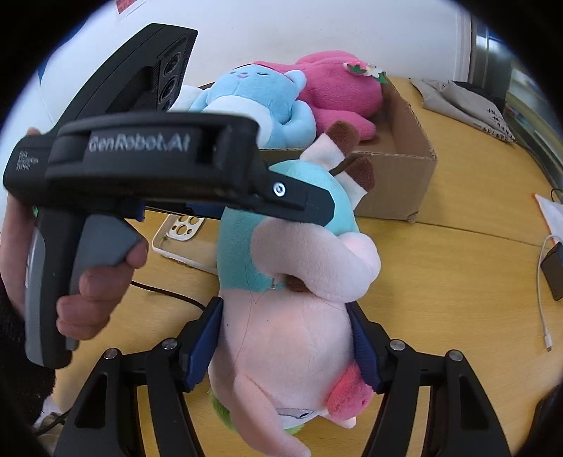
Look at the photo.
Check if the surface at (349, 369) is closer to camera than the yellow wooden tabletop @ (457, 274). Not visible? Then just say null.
Yep

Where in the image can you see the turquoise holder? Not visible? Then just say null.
null

